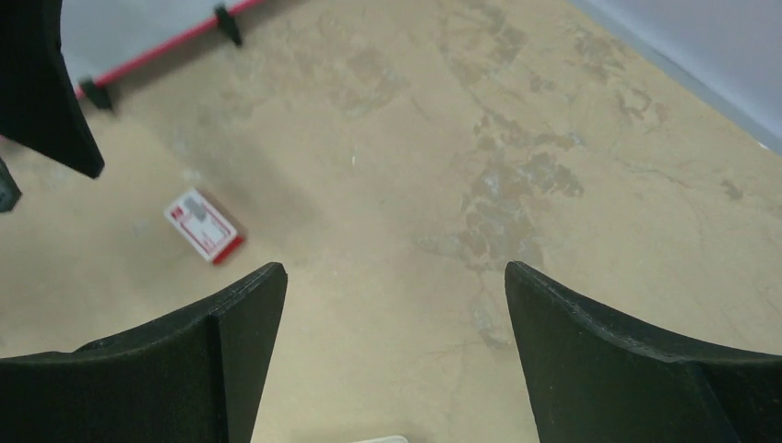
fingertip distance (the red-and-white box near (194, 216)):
28.4 cm
